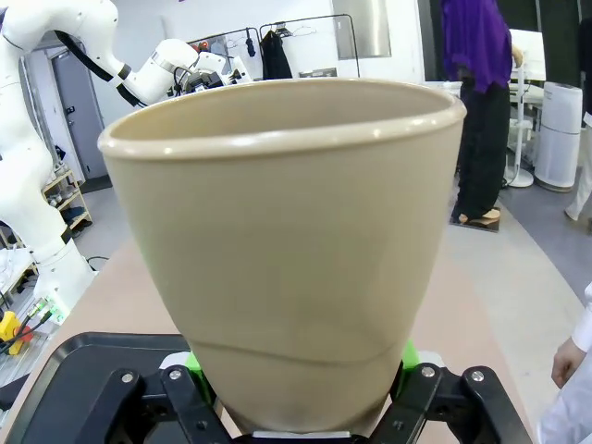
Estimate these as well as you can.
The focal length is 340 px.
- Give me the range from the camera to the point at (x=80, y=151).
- Estimated at 373.5 cm.
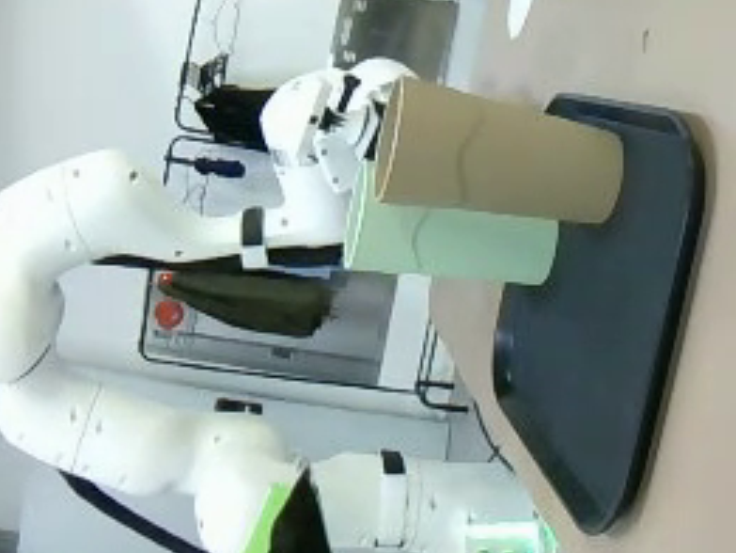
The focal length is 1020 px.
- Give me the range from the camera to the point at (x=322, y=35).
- Estimated at 440.9 cm.
